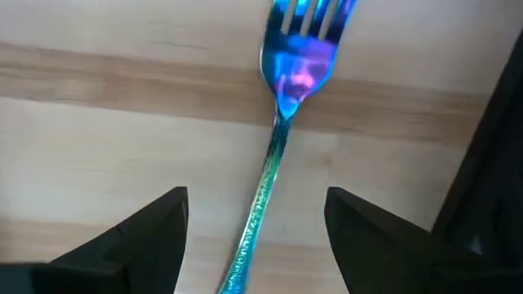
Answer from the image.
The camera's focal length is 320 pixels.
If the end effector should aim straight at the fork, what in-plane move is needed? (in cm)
right 1.4; up 4.7
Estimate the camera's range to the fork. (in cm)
11.3
